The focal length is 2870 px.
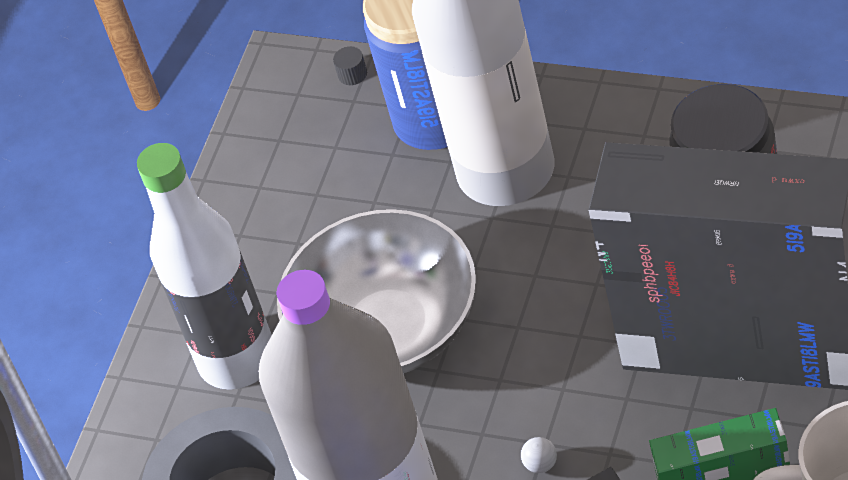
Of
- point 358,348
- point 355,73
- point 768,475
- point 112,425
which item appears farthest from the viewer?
point 355,73

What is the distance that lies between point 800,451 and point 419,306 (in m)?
0.35

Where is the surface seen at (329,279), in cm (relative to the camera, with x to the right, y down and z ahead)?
(-7.0, 2.9, 212.4)

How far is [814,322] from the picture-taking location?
194.5cm

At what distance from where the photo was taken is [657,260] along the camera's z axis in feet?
6.33

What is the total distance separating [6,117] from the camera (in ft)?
10.28

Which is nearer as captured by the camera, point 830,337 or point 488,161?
point 830,337

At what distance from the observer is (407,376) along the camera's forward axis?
81.77 inches

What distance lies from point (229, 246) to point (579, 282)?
271mm

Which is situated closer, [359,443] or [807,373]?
[359,443]

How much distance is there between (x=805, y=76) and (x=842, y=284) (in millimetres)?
1088

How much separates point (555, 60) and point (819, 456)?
1176mm

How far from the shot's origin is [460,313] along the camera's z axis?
207.6cm

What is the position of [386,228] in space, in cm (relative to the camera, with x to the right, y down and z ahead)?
(-2.8, -0.9, 212.4)

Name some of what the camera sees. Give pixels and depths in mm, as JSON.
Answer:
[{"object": "cap", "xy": [350, 65], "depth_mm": 2245}, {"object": "ball", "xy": [538, 455], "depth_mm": 1988}]

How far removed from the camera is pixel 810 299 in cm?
192.5

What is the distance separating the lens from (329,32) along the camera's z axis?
312.5cm

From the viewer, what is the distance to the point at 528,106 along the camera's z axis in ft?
6.86
